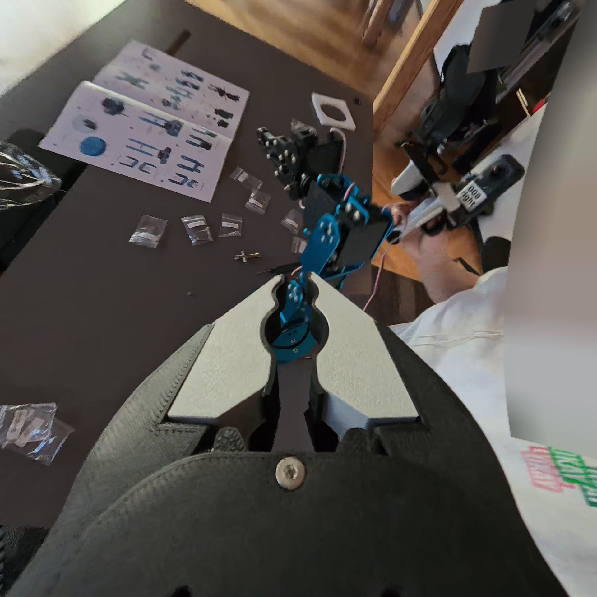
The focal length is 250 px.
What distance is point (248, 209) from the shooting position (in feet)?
1.721

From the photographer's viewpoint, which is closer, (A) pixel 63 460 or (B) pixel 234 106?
(A) pixel 63 460

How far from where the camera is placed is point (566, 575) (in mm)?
195

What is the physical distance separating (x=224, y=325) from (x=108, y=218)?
0.460 meters

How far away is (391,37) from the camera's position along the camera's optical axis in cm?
425.8

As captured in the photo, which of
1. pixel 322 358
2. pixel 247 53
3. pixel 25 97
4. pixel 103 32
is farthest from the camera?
pixel 247 53

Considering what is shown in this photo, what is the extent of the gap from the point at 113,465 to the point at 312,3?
5.697 m

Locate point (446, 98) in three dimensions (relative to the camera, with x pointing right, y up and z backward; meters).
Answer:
(1.370, 1.847, -2.316)

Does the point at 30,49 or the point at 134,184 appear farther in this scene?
the point at 30,49

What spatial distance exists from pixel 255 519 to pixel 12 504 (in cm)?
40.8

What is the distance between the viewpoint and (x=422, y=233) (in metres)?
0.400

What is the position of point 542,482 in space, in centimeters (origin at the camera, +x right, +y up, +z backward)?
(22.2, -16.7, -22.7)

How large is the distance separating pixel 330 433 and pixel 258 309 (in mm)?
364

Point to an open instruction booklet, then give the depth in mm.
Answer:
(145, 129), 504 mm

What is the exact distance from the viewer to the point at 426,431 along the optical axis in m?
0.061

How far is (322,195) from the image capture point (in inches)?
7.79

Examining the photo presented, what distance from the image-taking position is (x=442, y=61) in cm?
428.4

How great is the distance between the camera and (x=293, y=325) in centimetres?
35.0
